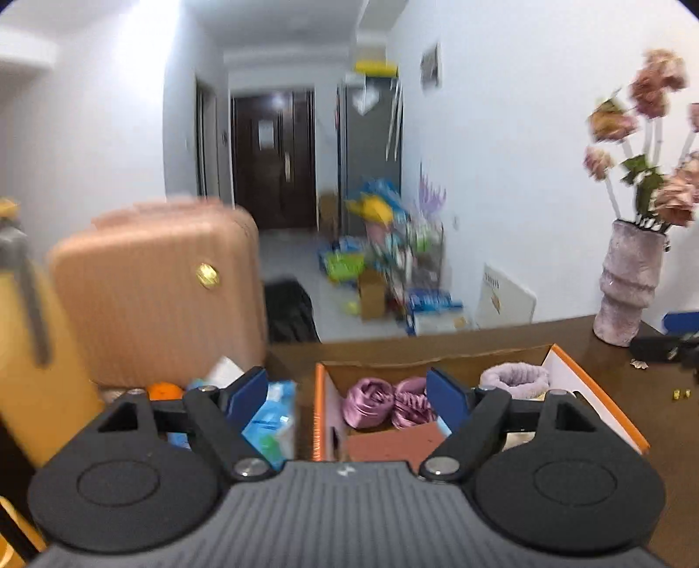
Prompt: Find which of the surface at x=466, y=25 and the pink suitcase at pixel x=152, y=297 lies farther from the camera.
Response: The surface at x=466, y=25 lies farther out.

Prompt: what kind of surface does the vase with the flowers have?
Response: mottled with rounded ridges

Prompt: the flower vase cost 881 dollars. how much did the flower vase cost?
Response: 881 dollars

Prompt: distance camera the orange-edged cardboard box at pixel x=598, y=393
A rough figure will do.
Response: About 0.3 metres.

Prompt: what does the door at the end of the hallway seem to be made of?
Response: it looks like it's made of dark wood.

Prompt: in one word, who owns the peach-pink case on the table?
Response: unknown

